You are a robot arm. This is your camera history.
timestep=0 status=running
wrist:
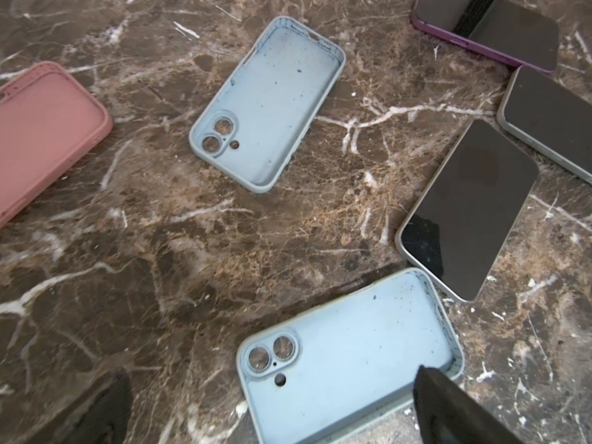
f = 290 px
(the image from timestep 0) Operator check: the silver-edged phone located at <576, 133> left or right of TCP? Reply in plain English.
Measured against the claw, the silver-edged phone located at <576, 133> lies right.

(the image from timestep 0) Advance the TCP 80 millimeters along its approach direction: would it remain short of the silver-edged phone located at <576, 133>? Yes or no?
Yes.

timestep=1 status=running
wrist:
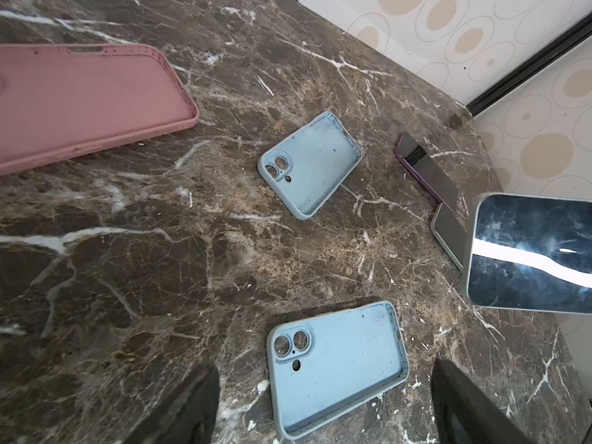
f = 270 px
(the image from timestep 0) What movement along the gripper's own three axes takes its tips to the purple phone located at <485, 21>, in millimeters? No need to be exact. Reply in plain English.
The gripper-frame move from the fingertips to the purple phone located at <485, 21> is 214 millimeters to the right, 128 millimeters up and 273 millimeters forward.

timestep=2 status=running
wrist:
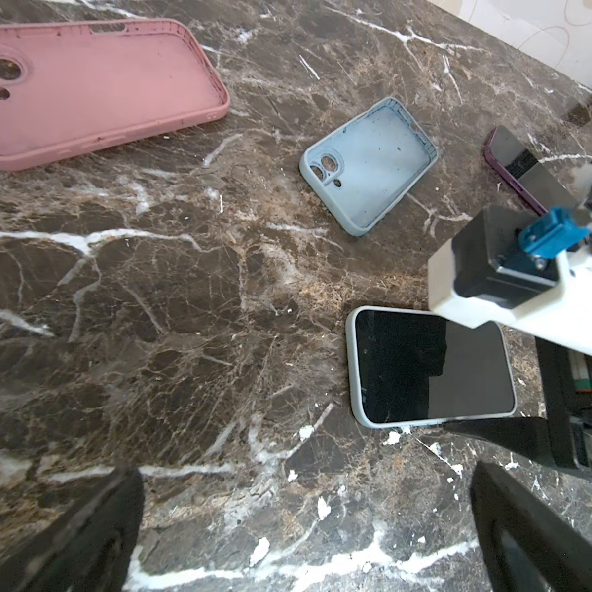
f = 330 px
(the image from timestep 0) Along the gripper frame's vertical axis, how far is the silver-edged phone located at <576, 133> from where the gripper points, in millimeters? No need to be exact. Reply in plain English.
Measured in the wrist cam image, the silver-edged phone located at <576, 133>'s vertical distance from the end effector's aim line is 40 millimeters up.

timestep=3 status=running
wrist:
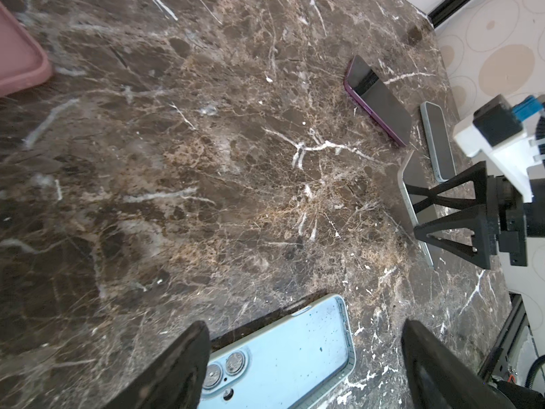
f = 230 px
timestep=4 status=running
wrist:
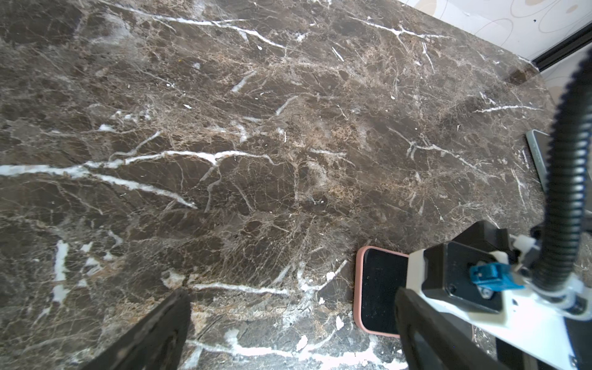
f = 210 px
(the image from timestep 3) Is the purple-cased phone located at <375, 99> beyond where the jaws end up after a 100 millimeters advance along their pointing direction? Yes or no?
Yes.

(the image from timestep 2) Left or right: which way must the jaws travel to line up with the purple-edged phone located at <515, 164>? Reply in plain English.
The lateral correction needed for the purple-edged phone located at <515, 164> is to the right.

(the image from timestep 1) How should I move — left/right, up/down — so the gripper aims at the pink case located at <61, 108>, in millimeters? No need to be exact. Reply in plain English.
Lining up the fingers on the pink case located at <61, 108> means moving them 178 millimeters to the left and 72 millimeters up.

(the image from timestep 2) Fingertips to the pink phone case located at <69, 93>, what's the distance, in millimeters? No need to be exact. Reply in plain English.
The separation between the fingertips and the pink phone case located at <69, 93> measures 238 millimeters.

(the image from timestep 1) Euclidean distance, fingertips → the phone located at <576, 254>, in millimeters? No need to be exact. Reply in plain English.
The phone located at <576, 254> sits 185 millimeters from the gripper's fingertips.

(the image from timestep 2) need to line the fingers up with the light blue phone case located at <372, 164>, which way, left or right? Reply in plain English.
Relative to my fingers, the light blue phone case located at <372, 164> is on my right.

